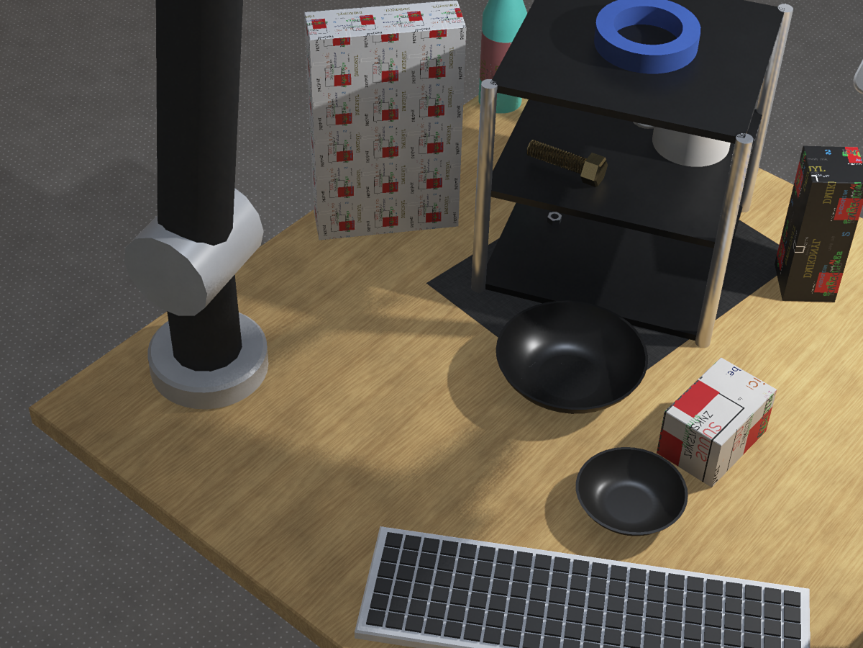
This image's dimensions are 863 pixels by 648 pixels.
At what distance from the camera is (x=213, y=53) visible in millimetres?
1344

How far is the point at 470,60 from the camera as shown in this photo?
3.457 meters

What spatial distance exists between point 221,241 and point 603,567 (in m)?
0.508

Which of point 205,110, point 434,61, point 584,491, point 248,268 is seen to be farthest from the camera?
point 248,268

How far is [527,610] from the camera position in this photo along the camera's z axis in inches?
57.45

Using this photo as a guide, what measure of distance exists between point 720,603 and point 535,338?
40.0cm

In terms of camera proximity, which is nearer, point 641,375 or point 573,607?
point 573,607

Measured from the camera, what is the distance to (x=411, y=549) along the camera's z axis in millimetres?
1507

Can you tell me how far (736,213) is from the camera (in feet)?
5.246

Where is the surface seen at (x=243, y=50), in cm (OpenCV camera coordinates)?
(-43.6, -63.5, 347.0)

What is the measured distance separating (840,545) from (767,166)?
1.774 meters

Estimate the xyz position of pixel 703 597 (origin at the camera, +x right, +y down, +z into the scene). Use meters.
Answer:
(0.268, 0.269, 1.474)

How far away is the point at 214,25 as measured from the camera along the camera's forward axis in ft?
4.335

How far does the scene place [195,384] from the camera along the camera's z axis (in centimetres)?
163.7

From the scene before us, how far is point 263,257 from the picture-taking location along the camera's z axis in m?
1.838

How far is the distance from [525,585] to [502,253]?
0.498m

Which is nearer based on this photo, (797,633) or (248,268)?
(797,633)
